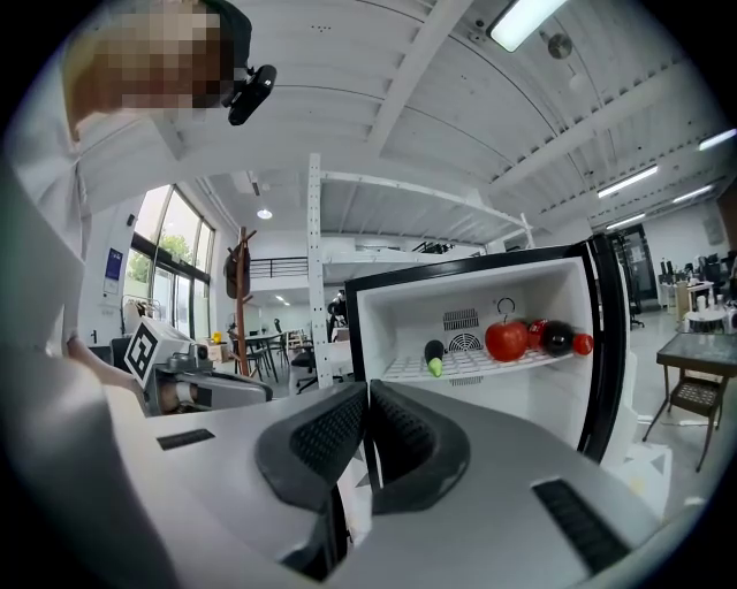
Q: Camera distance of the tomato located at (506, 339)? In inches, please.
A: 9.7in
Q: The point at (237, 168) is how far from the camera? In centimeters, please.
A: 118.8cm
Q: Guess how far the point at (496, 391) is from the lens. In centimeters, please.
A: 36.1cm
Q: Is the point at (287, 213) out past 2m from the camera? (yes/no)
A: Yes
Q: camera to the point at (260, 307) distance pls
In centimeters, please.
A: 549.9cm
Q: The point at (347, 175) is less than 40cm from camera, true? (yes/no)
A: No
